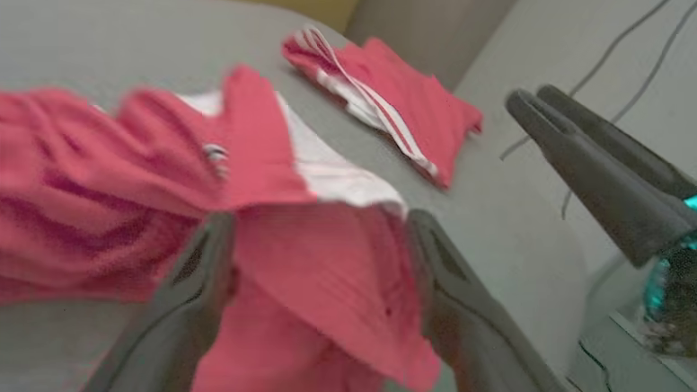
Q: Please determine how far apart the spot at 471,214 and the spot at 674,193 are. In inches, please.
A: 8.0
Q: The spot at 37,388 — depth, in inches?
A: 5.1
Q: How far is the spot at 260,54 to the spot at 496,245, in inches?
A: 9.7
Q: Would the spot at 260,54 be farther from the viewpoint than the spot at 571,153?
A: Yes.
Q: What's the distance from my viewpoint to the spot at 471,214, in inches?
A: 14.0
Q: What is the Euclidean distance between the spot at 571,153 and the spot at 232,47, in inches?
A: 10.8
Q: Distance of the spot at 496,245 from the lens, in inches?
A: 13.5
